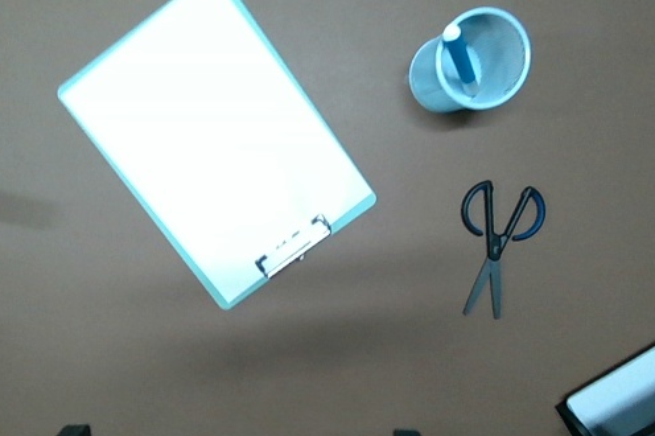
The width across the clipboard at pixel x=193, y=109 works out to 31 centimetres.
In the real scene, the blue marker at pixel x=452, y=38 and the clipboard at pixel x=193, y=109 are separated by 28 centimetres, point to point.
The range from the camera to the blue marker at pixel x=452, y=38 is 45 centimetres.
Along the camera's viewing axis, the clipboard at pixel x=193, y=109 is 57 centimetres out.
